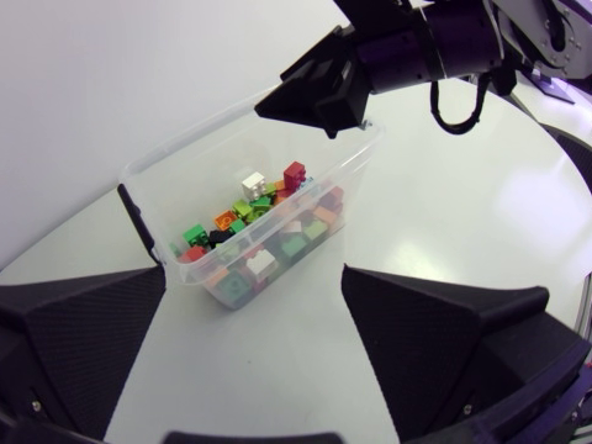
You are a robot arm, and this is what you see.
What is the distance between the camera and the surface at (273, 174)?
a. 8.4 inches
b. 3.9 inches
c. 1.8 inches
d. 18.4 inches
d
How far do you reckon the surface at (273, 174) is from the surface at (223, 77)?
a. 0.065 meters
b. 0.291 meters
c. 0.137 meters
b
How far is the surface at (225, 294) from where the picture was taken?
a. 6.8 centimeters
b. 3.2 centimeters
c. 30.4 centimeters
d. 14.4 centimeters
c
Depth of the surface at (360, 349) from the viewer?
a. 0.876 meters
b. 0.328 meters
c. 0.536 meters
b
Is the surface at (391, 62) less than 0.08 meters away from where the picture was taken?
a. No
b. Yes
a
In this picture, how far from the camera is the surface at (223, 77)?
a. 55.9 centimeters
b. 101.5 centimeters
a
